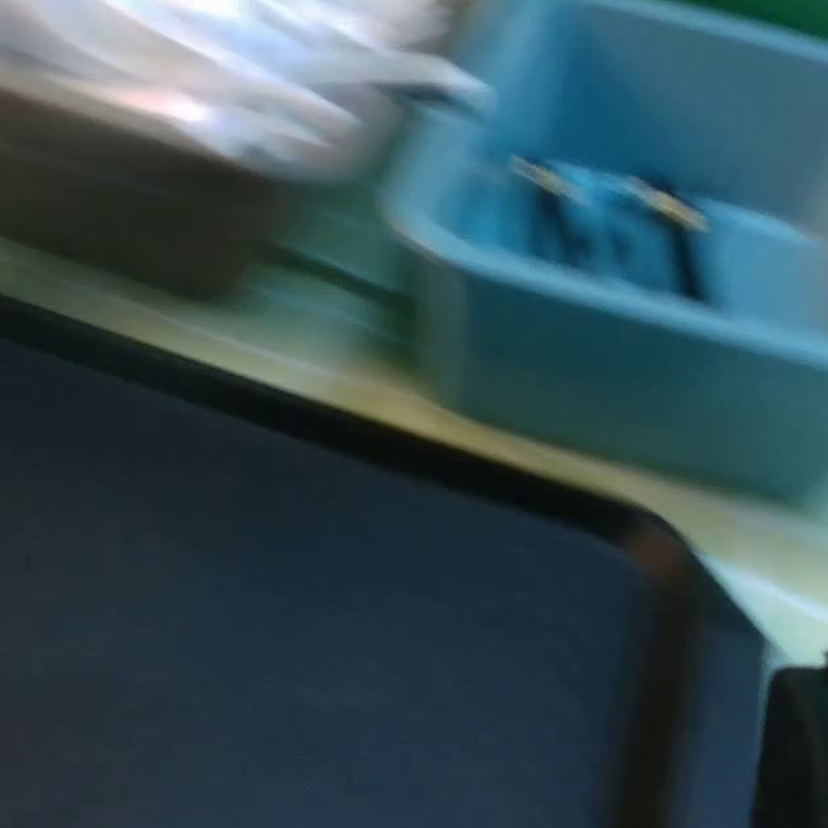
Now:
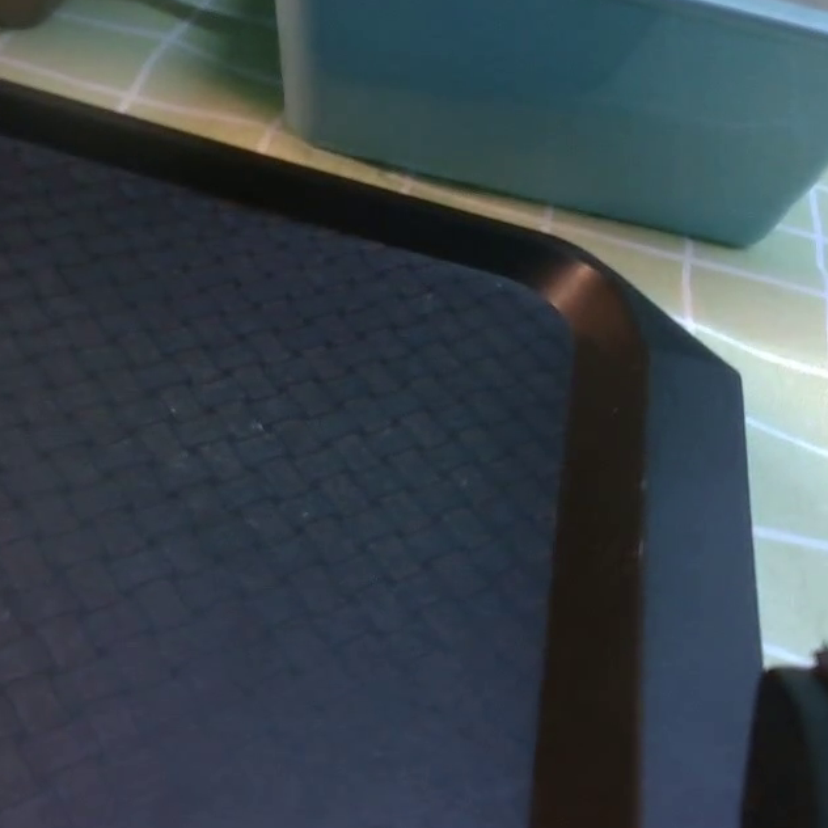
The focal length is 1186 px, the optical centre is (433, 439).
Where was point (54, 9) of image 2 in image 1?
[237, 279]
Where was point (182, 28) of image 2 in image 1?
[338, 296]
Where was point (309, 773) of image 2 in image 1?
out of view
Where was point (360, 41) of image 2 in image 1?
[484, 343]
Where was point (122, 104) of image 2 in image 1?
[292, 373]
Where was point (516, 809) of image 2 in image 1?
out of view
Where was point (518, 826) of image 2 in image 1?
out of view
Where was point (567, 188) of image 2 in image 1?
[651, 453]
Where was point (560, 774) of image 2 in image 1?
out of view
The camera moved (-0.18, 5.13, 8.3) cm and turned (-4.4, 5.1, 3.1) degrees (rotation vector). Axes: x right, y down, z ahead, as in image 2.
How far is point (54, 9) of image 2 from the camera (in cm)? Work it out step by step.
Match in image 1: (237, 279)
Lens distortion: small
Corrected for the turn = (237, 279) rotated by (4.4, -5.1, -3.1) degrees = (112, 195)
Shift in y = 195 - 9 = 186 px
Pixels from centre = 195 - 439 = -244 px
Depth = (focal length * move down - pixels from centre * move ahead) / shift = (1186 * 5.13 - (-244) * 8.3) / 186 = (6084.18 - (-2025.2)) / 186 = 8109.38 / 186 = 43.6 cm
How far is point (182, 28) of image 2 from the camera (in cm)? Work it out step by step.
Match in image 1: (338, 296)
Lens distortion: small
Corrected for the turn = (338, 296) rotated by (4.4, -5.1, -3.1) degrees = (219, 209)
Shift in y = 209 - 28 = 181 px
Pixels from centre = 209 - 439 = -230 px
Depth = (focal length * move down - pixels from centre * move ahead) / shift = (1186 * 5.13 - (-230) * 8.3) / 181 = (6084.18 - (-1909)) / 181 = 7993.18 / 181 = 44.2 cm
